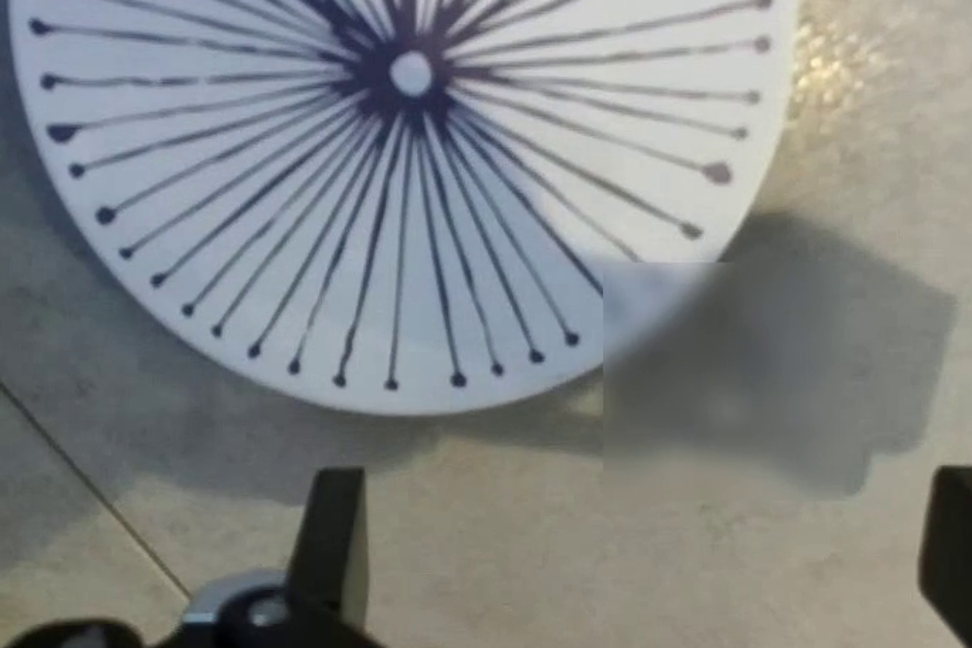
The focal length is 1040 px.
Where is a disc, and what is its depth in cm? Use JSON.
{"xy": [403, 90], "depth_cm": 13.9}
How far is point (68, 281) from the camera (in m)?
0.159
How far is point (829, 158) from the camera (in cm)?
15.4
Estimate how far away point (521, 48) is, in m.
0.137
